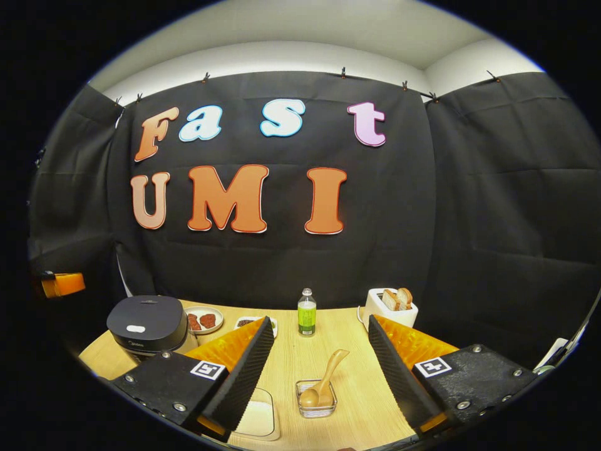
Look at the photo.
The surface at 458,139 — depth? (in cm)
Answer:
69.7
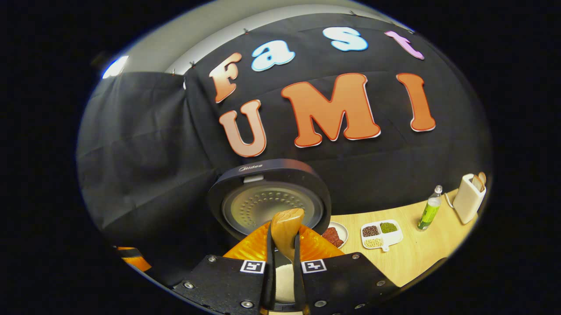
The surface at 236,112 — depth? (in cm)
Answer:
76.4
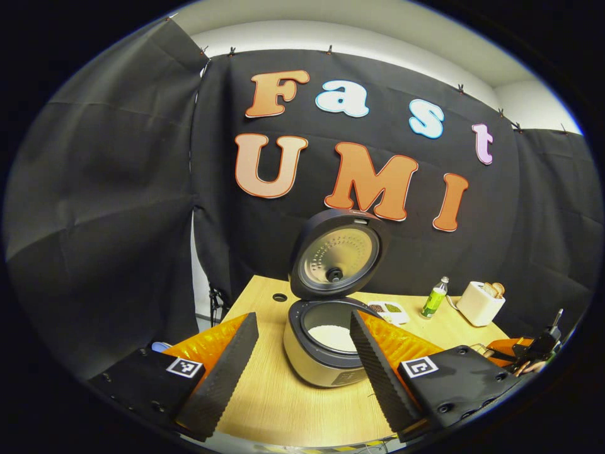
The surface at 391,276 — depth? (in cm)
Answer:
83.6
